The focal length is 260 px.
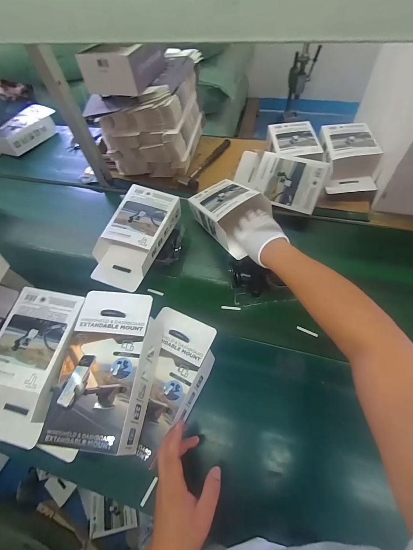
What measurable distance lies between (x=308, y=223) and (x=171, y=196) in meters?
0.396

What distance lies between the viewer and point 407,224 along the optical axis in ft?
2.373

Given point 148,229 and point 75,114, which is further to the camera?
point 75,114

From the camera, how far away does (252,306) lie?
63.6cm

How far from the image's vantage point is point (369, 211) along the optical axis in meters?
0.747

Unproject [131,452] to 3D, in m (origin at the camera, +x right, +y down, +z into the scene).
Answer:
(-0.119, 0.282, 0.413)

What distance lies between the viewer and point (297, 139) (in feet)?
2.680

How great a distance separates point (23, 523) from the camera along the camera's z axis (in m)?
0.900

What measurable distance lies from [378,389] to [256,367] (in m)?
0.306

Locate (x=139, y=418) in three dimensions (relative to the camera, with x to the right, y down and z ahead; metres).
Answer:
(-0.111, 0.239, 0.433)

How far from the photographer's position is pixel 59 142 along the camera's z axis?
45.30 inches

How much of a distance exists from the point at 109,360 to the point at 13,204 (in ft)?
2.818

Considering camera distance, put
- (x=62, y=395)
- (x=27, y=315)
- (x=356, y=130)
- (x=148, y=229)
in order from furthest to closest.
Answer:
1. (x=356, y=130)
2. (x=148, y=229)
3. (x=27, y=315)
4. (x=62, y=395)

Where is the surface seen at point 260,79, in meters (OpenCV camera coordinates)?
(0.468, -1.687, 2.247)

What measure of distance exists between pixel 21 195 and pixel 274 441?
1155 millimetres

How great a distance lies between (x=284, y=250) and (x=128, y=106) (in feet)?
2.020

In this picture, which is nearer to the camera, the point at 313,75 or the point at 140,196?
the point at 140,196

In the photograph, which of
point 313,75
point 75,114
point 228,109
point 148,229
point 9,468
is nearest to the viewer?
point 148,229

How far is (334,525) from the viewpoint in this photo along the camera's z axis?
1.482 feet

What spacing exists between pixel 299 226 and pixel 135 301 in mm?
519

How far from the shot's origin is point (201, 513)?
1.188ft

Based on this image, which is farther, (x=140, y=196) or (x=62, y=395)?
(x=140, y=196)

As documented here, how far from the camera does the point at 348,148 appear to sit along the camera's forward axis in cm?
76.6
